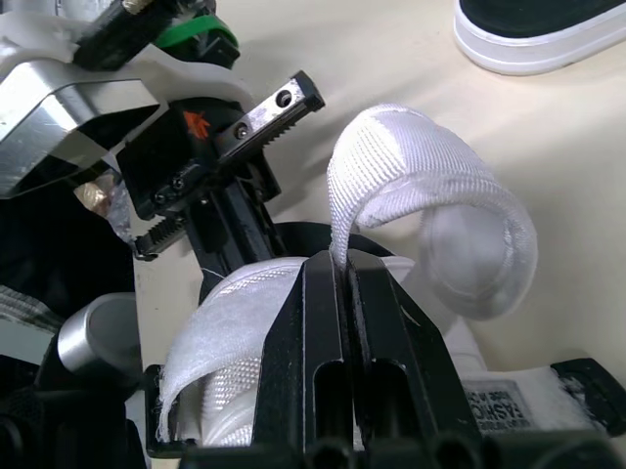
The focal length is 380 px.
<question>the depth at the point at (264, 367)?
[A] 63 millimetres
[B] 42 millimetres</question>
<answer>A</answer>
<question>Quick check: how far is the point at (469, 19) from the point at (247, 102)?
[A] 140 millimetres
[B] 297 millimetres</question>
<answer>A</answer>
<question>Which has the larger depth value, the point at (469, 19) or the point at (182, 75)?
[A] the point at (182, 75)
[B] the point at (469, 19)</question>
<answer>B</answer>
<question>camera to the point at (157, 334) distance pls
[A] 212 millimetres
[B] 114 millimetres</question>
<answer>A</answer>
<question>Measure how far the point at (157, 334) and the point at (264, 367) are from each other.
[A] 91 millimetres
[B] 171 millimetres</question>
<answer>B</answer>
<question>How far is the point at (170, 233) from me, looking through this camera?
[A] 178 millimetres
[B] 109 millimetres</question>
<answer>A</answer>
